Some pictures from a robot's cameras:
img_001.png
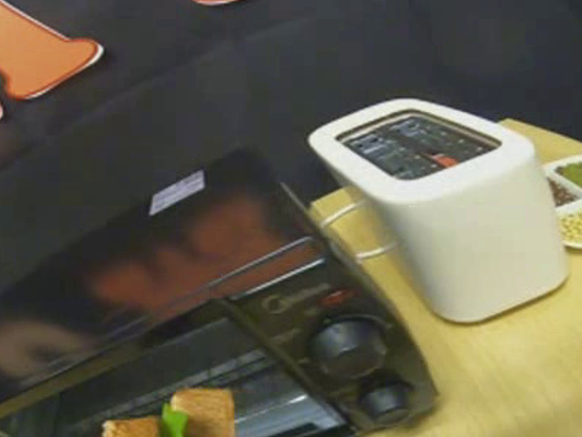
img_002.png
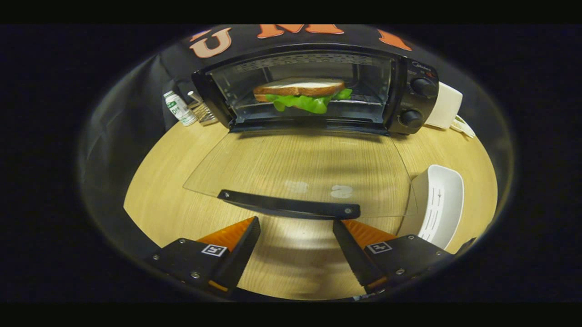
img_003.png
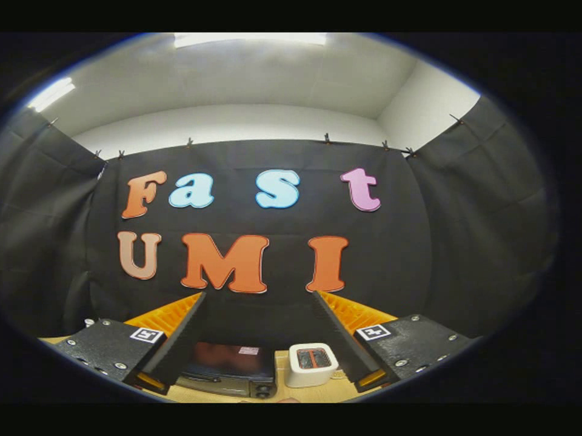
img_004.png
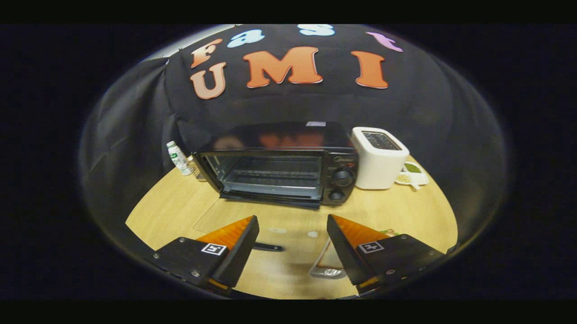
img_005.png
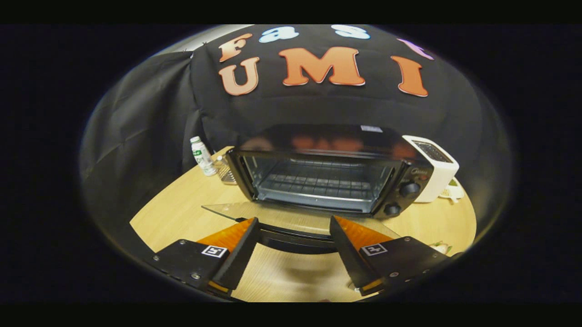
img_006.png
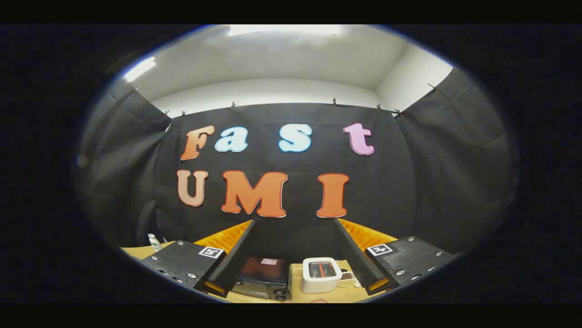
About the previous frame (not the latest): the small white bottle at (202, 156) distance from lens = 570 millimeters
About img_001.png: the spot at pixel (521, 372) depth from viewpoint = 294 millimeters
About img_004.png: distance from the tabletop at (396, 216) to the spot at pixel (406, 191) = 125 millimeters
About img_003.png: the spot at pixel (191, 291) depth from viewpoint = 636 millimeters
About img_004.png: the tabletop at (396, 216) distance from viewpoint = 299 millimeters
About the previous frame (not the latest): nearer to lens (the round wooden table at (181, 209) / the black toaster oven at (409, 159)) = The black toaster oven
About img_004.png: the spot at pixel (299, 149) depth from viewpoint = 263 millimeters
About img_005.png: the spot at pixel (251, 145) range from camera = 302 millimeters
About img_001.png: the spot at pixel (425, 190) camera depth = 285 millimeters
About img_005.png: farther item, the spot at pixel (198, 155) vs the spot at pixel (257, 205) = The spot at pixel (198, 155)
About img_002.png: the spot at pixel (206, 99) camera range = 226 millimeters
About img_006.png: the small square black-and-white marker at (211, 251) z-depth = 68 millimeters
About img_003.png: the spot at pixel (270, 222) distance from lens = 708 millimeters
